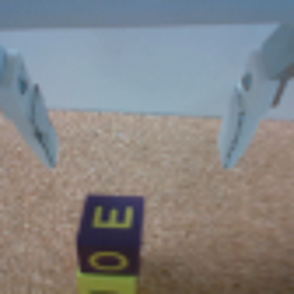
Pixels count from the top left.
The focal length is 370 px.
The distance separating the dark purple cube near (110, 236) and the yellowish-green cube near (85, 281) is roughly 1.7 in.
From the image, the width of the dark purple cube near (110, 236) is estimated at 1.3 in.
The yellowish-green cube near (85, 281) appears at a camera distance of 8.8 in.
